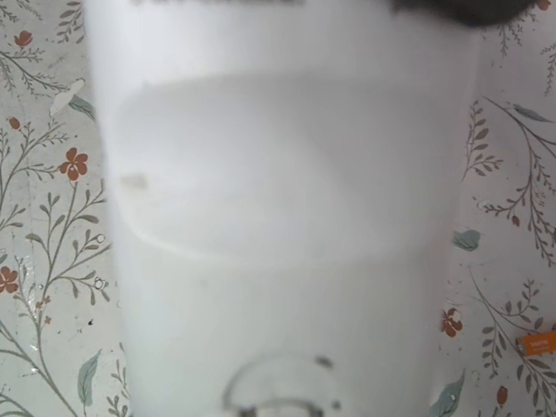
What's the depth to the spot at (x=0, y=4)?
The camera is 30.5 cm from the spot at (x=0, y=4).

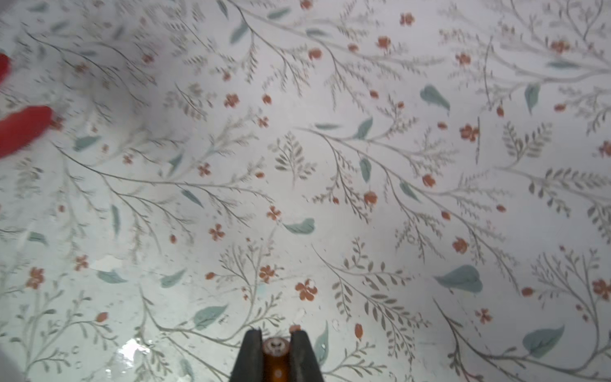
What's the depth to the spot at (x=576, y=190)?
The camera is 25.3 cm from the spot at (x=576, y=190).

